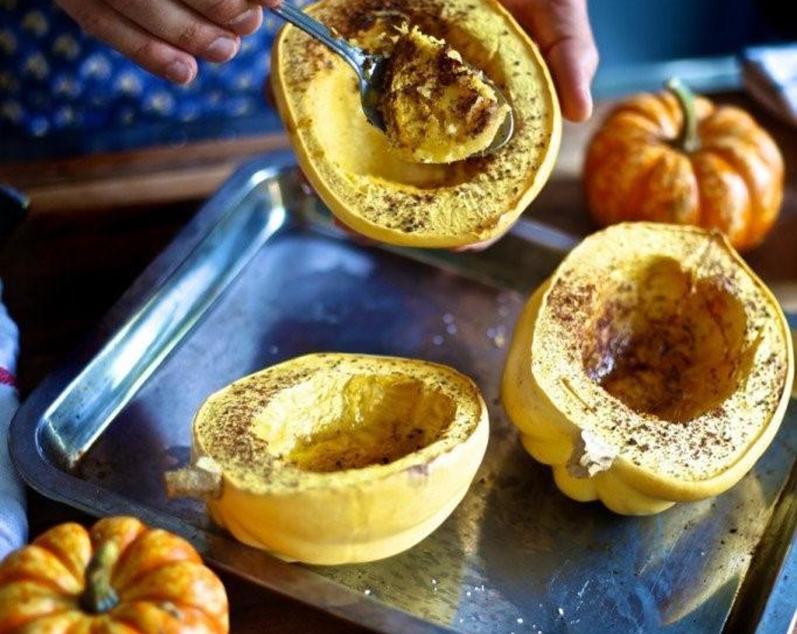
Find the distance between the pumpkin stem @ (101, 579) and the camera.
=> 63.2 centimeters
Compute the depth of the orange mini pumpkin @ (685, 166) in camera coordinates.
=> 94.7 centimeters
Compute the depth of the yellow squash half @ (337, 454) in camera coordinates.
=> 75.2 centimeters
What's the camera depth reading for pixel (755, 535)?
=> 77.8 centimeters
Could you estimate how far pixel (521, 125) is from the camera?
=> 79.3 centimeters
